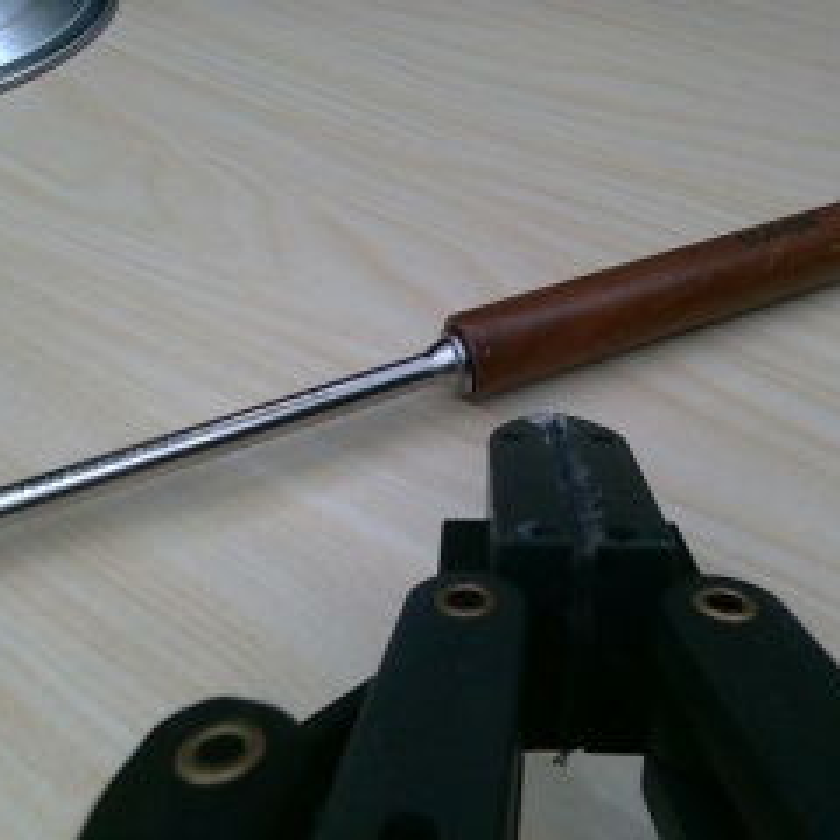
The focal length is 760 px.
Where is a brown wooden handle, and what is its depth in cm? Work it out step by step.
Position in the image: (586, 320)
Opposite edges: (686, 246), (709, 323)
Apparent size = sqrt((709 - 686)^2 + (323 - 246)^2) = 80 px
True size: about 1.7 cm
Depth = focal length * true size / apparent size = 760 * 1.7 / 80 = 16.1 cm
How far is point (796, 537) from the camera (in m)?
0.140
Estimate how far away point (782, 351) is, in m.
0.168
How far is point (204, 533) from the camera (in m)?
0.141
